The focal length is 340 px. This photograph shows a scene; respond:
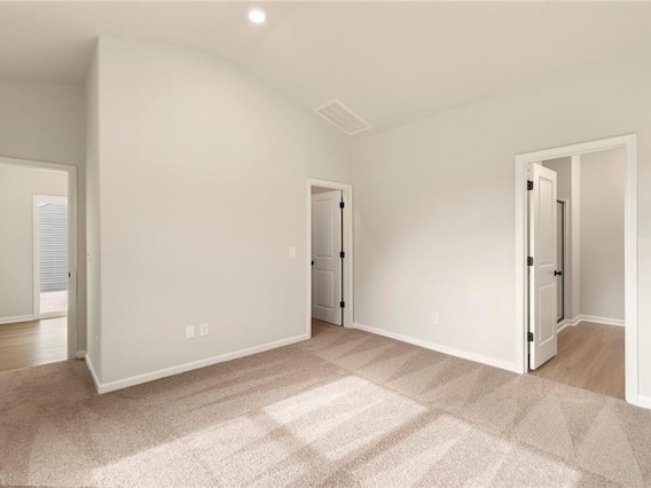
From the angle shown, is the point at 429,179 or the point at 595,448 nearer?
the point at 595,448

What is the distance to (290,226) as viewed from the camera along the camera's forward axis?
429cm

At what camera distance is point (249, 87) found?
12.7 feet

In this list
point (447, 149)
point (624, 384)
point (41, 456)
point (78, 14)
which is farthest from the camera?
point (447, 149)

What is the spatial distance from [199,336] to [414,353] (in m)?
2.40

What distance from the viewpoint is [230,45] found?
3360 mm

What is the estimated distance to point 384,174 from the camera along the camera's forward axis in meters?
4.62

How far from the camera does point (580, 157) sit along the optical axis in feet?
18.0

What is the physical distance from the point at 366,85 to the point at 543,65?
164 cm

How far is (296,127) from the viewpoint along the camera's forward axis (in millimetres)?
4345

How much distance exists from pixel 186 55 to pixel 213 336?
114 inches

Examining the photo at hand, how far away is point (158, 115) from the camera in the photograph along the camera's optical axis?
125 inches

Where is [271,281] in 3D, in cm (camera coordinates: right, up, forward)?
(-67, -45, 409)

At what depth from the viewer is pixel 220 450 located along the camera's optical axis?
2.12 metres

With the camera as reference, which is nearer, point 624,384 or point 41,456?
point 41,456

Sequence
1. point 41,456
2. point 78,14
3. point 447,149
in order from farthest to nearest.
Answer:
point 447,149 → point 78,14 → point 41,456

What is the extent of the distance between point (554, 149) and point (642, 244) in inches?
41.7

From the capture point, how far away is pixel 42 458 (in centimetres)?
200

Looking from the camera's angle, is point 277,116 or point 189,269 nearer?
point 189,269

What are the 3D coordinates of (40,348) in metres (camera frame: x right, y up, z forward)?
(-3.53, -1.30, 4.11)

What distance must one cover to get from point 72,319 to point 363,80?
421cm

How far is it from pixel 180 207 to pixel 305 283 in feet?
6.13

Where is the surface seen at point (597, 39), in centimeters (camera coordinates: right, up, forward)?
(210, 158, 265)
